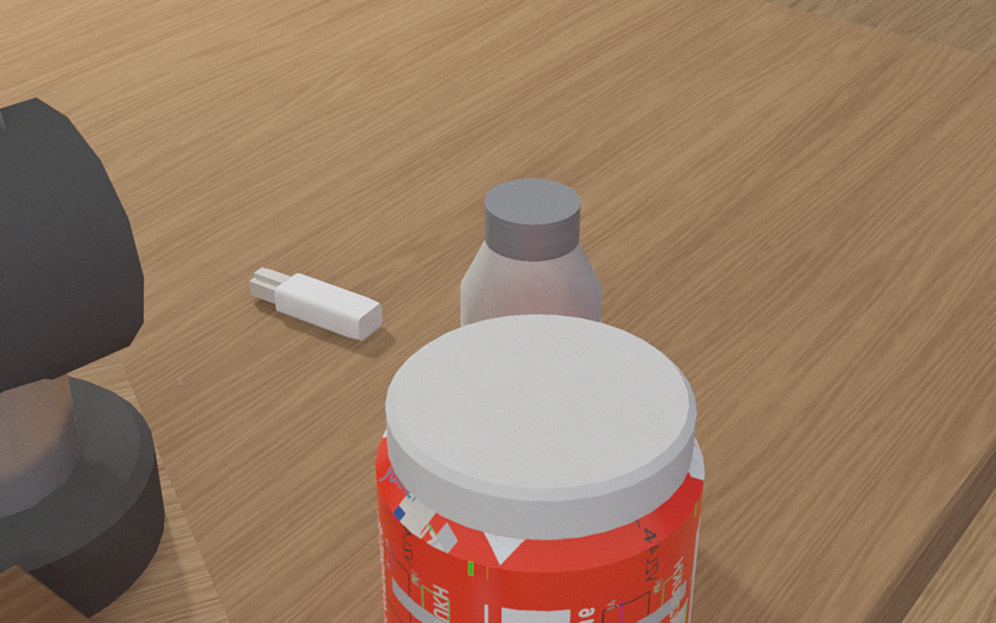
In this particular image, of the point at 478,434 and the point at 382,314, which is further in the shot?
the point at 382,314

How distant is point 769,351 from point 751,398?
3.3 cm

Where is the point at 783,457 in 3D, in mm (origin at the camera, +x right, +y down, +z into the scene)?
(100, 51, 517)

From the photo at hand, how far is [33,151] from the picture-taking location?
1.344 feet

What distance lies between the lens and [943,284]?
615 millimetres

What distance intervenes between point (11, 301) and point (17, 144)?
4.5cm

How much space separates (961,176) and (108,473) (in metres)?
0.432

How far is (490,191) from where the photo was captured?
46.3 centimetres

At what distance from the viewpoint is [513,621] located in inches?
13.40

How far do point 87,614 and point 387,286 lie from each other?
0.696ft

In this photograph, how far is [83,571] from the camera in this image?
0.436 meters

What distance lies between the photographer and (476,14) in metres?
0.870

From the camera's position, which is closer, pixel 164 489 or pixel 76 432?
pixel 76 432

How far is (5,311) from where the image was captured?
15.63 inches

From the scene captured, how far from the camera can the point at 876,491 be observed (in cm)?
50.2

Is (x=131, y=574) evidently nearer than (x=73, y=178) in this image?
No

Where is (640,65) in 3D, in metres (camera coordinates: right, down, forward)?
(0.077, -0.134, 0.806)
